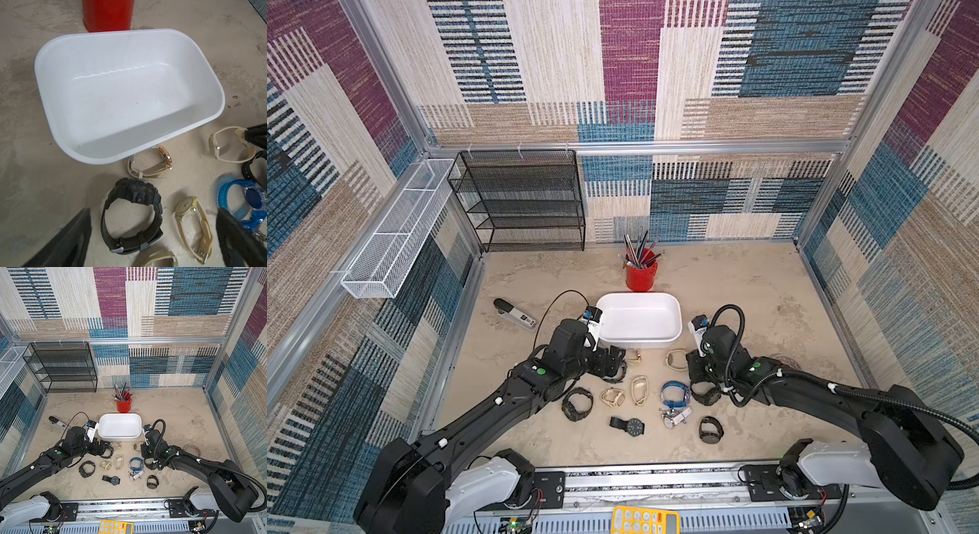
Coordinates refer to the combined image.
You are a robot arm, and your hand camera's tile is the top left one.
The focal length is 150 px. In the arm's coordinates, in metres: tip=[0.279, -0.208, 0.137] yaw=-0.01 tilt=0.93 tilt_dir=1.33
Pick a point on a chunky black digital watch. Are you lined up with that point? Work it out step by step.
Chunky black digital watch: pixel (135, 194)
Spot straight below the gripper: (129, 208)
Gap right in the image ≈ -0.001 m
Gap up in the image ≈ 0.014 m
Image right, in the arm's axes = (cos(yaw), sin(yaw)) = (cos(-0.01), sin(-0.01)) = (1.000, -0.010)
Image up, in the arm's axes = (-sin(yaw), cos(yaw)) = (0.010, 1.000)
Move = gap right × image right + gap up × image up = -0.001 × (1.000, -0.010) + 0.014 × (0.010, 1.000) = (-0.001, 0.014) m
Target = tip + move = (0.279, -0.208) + (-0.001, 0.014) = (0.278, -0.194) m
Length of the move = √((-0.001)² + 0.014²) = 0.014 m
Lined up (within 0.02 m)? 0.014 < 0.02, so yes
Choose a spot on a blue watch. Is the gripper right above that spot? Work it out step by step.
Blue watch: pixel (253, 198)
Spot straight below the gripper: (129, 208)
Gap right in the image ≈ 0.196 m
Gap up in the image ≈ 0.011 m
Image right, in the arm's axes = (cos(yaw), sin(yaw)) = (cos(-0.01), sin(-0.01)) = (1.000, -0.010)
Image up, in the arm's axes = (-sin(yaw), cos(yaw)) = (0.010, 1.000)
Move = gap right × image right + gap up × image up = 0.196 × (1.000, -0.010) + 0.011 × (0.010, 1.000) = (0.196, 0.009) m
Target = tip + move = (0.279, -0.208) + (0.196, 0.009) = (0.475, -0.199) m
Length of the move = √(0.196² + 0.009²) = 0.196 m
Lined up (within 0.02 m)? 0.196 ≥ 0.02, so no
